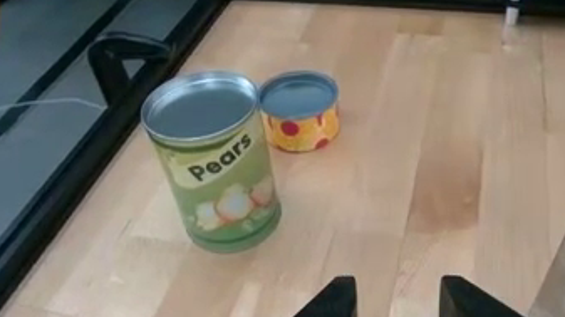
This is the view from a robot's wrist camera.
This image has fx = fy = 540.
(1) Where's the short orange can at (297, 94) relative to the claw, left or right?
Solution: Left!
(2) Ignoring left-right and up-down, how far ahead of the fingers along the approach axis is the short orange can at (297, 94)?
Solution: The short orange can at (297, 94) is 33.0 cm ahead.
